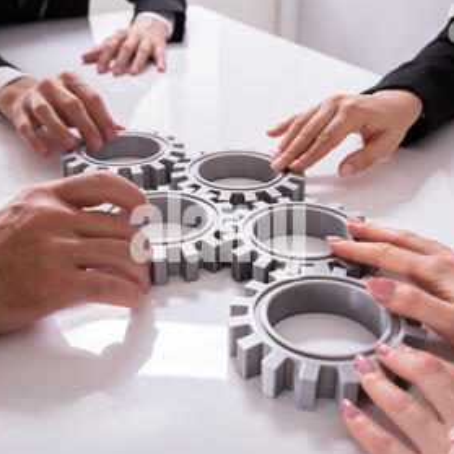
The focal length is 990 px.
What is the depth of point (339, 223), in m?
0.838
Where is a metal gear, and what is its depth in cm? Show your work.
Position in the image: (292, 355)
Edges: (228, 340), (419, 324)
Size in pixels = sqrt((419 - 228)**2 + (340 - 324)**2) = 192 px
Physical size ~ 13.5 cm
Depth = focal length * physical size / size in pixels = 990 * 13.5 / 192 = 69.6 cm
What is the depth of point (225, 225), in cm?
82.8
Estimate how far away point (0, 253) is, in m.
0.735
